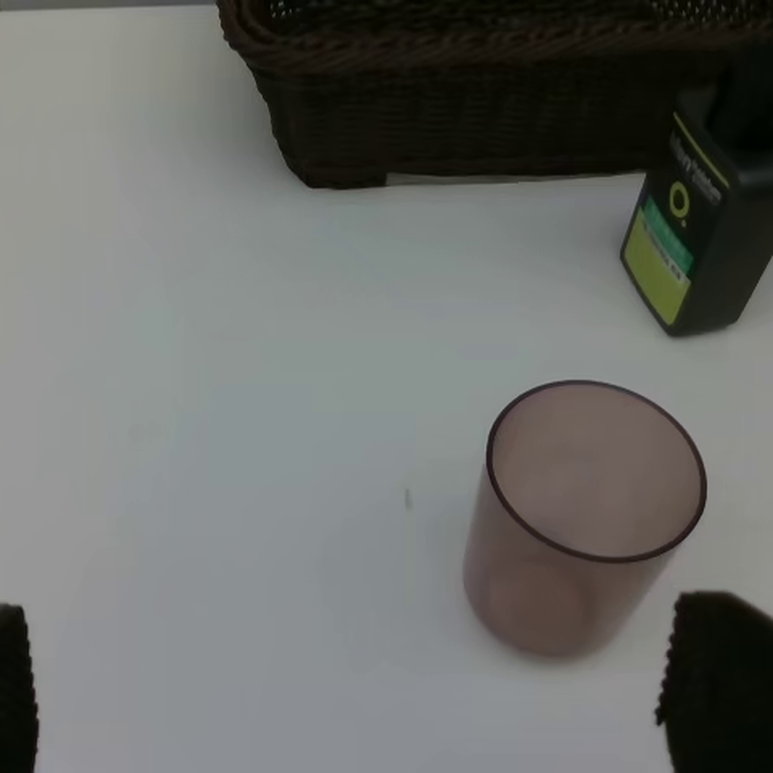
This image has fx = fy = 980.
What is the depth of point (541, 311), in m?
0.483
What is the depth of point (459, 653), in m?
0.368
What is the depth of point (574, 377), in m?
0.456
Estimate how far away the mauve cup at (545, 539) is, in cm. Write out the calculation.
Physical size ≈ 10.3 cm
Endpoints: (484, 622), (648, 401)
Size in the image = √((648 - 484)² + (622 - 401)²) = 275 px
Depth = focal length · physical size / size in the image = 980 · 10.3 / 275 = 36.7 cm
